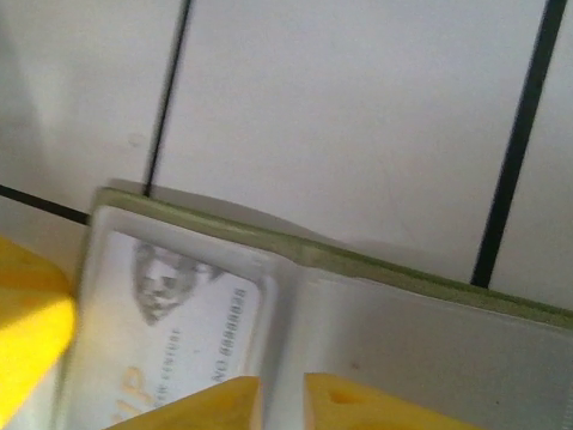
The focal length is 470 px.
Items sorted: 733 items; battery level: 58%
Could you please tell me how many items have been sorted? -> 733 items
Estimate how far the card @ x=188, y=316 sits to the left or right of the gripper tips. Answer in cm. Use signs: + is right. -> -2.4
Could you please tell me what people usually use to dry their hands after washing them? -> A towel
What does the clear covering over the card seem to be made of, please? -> It seems to be made of transparent plastic.
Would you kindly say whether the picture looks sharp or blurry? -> The picture looks rather soft and blurry, especially towards the left side.
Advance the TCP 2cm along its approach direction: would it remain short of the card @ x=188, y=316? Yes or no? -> yes
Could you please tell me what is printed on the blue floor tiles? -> The tiles are actually white or pale grey rather than blue, and they look plain with dark lines between them.
